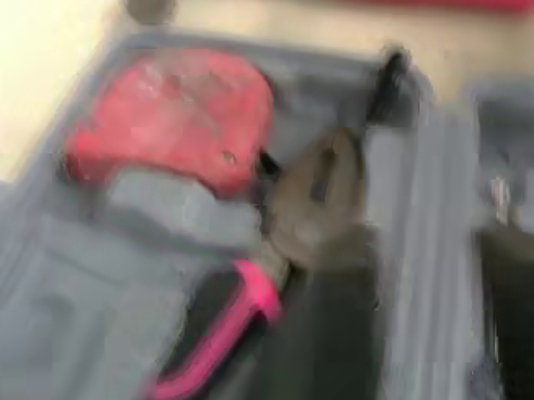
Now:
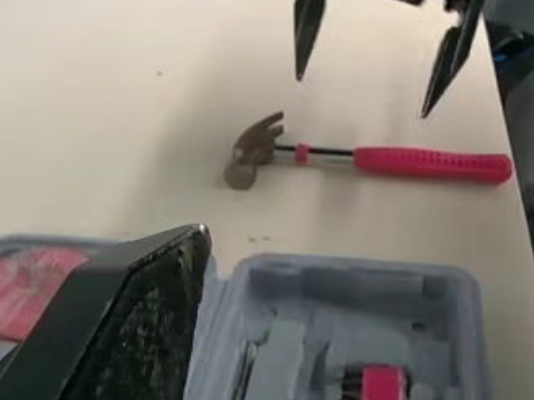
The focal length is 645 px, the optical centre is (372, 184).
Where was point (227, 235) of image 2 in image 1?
[422, 49]
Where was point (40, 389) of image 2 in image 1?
on the gripper
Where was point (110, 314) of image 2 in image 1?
on the gripper
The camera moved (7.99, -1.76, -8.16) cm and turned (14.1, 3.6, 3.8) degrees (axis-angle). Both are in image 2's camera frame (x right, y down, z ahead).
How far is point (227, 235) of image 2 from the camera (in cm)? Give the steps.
Same point in image 1: (422, 49)
Lens distortion: small
Corrected for the turn = (422, 49) rotated by (-14.1, -3.6, -3.8) degrees = (377, 208)
Parallax in x = 377 - 227 = 150 px
Pixels from centre = 377 - 372 = 5 px
Depth = (focal length * move right - pixels from centre * move ahead) / parallax = (645 * 7.99 - 5 * (-8.16)) / 150 = (5153.55 - (-40.8)) / 150 = 5194.35 / 150 = 34.6 cm
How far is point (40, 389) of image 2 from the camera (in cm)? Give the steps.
Same point in image 1: it moves with the camera, so can't triangulate
Depth: about 5.9 cm
